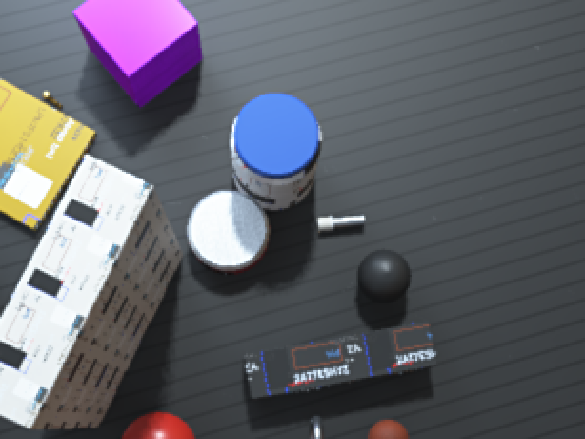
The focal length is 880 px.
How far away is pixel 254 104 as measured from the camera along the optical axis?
852 millimetres

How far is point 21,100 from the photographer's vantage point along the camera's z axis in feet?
3.16

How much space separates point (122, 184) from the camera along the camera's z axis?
0.67 meters

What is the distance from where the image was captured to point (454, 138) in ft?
3.24

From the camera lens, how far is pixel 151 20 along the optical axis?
907 millimetres

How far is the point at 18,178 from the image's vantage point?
0.94 metres

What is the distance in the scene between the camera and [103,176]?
0.67m

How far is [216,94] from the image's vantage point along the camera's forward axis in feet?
3.24
